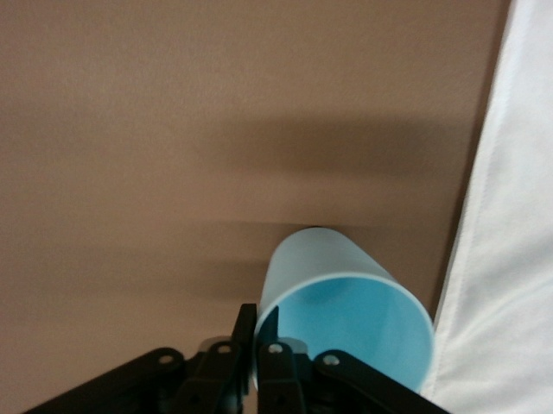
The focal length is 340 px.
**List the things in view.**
Cup, black gripper, brown surface, white cloth

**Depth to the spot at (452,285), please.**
~0.215 m

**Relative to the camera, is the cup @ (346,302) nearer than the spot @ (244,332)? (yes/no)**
no

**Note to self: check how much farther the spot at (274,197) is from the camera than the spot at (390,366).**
~0.043 m

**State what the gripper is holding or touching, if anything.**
A light blue cup

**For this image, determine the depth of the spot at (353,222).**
~0.205 m

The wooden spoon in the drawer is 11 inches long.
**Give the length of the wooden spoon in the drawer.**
11 inches

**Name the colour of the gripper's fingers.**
Black

